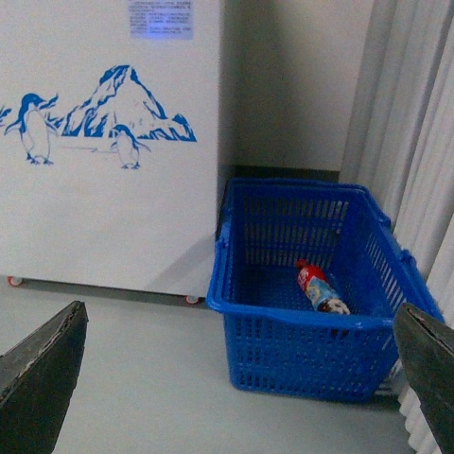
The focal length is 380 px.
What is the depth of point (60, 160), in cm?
70.3
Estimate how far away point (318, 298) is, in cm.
80.8
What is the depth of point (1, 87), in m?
0.644
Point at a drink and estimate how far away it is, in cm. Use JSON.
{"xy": [321, 289], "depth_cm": 81.9}
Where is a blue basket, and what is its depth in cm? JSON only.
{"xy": [300, 356], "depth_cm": 62.0}
